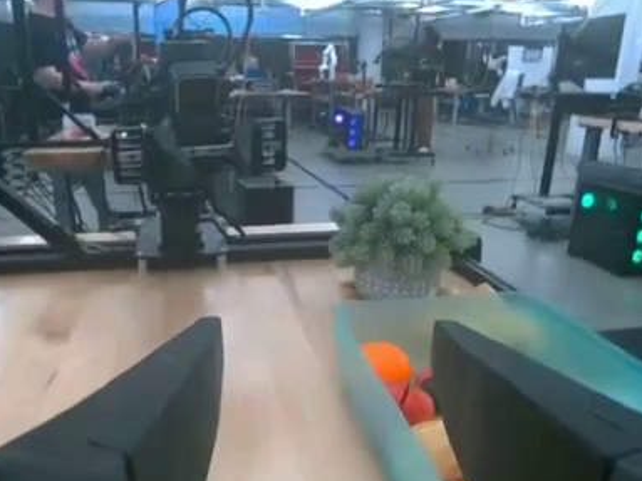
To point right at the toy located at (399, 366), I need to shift nine centimetres right and eighteen centimetres down.
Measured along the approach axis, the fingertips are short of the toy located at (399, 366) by twenty-nine centimetres.
